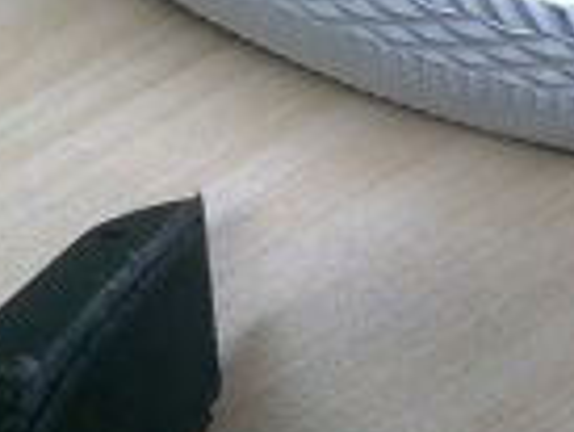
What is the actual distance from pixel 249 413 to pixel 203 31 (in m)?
0.058

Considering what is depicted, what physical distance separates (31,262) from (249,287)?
29mm

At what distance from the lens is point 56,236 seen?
0.422ft

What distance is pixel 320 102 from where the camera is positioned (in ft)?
0.426

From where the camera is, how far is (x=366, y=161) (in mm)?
123

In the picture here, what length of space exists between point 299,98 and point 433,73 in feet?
0.079

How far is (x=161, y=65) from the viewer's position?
0.137m

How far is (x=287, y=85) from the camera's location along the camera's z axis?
0.132 meters

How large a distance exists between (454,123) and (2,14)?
7.0 centimetres

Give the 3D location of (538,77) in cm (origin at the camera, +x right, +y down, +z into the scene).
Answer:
(3.0, -1.7, 10.5)

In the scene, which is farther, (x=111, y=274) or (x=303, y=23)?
(x=303, y=23)

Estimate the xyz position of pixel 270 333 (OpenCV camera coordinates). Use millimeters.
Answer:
(-2, 14, 115)

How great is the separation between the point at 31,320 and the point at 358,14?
2.16 inches

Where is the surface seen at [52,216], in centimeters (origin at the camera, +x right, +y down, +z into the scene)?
(-3.0, 0.0, 12.9)

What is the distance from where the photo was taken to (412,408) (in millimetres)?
107

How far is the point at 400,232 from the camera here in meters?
0.117

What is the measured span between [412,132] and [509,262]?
0.078 feet

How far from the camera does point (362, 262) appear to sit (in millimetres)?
117

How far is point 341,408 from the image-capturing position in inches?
4.29
